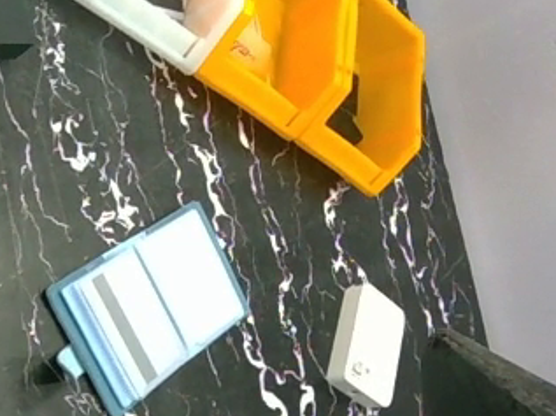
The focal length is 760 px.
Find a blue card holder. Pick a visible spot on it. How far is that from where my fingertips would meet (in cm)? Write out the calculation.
Where the fingertips would meet: pixel (193, 336), depth ≈ 14.9 cm
Blue card holder: pixel (144, 308), depth ≈ 55.8 cm
Ahead = object depth - fingertip depth = 55.8 - 14.9 = 40.9 cm
Right of the fingertips ≈ -4.2 cm
Down from the fingertips ≈ 2.8 cm
Total distance = sqrt(ahead^2 + right^2 + down^2) = sqrt(40.9^2 + (-4.2)^2 + 2.8^2) = 41.2 cm
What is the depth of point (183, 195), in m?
0.624
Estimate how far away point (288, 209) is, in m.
0.710
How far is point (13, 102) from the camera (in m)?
0.535
